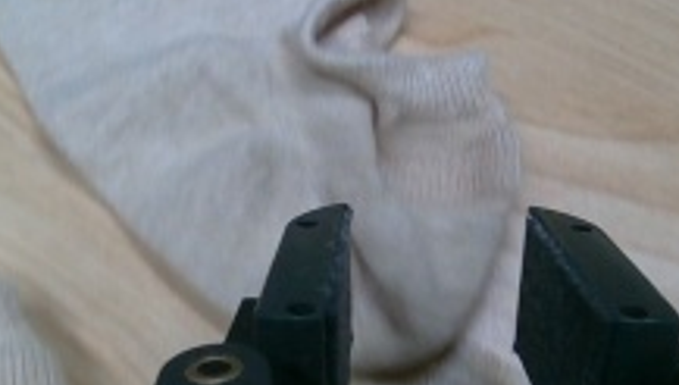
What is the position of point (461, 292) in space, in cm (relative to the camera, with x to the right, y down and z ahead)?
(2.0, 1.7, 11.1)

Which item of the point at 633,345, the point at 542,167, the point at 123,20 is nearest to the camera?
the point at 633,345

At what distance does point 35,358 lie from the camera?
108mm

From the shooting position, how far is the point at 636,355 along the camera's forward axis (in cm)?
6.7

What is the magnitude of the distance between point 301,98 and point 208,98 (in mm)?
19

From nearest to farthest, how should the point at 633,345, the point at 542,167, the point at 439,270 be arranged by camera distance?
the point at 633,345, the point at 439,270, the point at 542,167

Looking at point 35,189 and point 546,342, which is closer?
point 546,342

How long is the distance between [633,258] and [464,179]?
37 mm

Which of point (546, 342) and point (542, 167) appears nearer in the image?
point (546, 342)

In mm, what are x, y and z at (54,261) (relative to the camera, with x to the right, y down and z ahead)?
(-54, 13, 133)

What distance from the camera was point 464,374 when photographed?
0.378 feet

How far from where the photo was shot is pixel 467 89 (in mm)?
132

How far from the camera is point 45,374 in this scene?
107 mm

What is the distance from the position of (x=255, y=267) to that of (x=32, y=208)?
0.055 m

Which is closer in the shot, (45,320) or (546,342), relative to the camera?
(546,342)

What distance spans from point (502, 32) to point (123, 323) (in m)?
0.104

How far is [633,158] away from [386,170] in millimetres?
54

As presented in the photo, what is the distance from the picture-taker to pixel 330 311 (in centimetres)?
7.4

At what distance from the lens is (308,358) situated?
70mm

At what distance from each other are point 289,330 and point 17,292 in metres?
0.069

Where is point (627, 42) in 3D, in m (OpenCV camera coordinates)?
(0.066, -0.035, 0.155)

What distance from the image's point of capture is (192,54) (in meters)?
0.148

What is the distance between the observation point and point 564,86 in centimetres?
14.9
